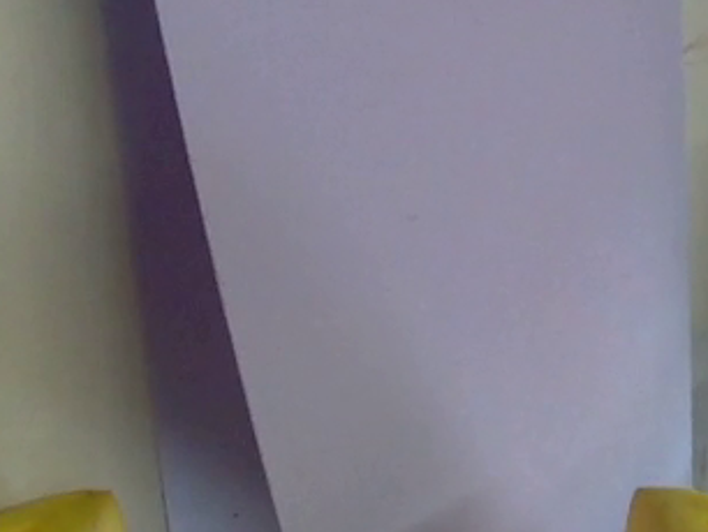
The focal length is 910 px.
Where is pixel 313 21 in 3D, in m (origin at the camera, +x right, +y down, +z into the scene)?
(-0.004, -0.024, 0.089)

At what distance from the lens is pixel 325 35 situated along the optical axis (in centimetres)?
9.0

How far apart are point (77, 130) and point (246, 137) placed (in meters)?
0.015

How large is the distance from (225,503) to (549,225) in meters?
0.054

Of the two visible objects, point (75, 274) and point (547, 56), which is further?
point (547, 56)

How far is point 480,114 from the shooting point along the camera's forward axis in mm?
107

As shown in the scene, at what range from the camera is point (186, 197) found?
0.093 m

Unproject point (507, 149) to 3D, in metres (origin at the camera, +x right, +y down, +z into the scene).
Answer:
(0.019, -0.014, 0.111)

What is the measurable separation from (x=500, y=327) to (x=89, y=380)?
51 mm

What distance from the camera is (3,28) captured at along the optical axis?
7.5 centimetres

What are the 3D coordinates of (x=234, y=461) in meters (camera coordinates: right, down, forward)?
(-0.014, 0.023, 0.110)

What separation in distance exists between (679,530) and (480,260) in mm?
41

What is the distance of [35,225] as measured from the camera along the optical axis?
0.272ft

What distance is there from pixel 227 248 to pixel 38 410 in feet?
0.081

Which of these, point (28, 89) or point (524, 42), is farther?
point (524, 42)

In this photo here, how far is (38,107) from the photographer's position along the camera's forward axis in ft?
0.261

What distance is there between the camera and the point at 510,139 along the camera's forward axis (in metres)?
0.111

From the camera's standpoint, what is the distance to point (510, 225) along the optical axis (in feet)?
0.374

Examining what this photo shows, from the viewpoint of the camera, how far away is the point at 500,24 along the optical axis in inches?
4.21

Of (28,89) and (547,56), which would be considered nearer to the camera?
(28,89)
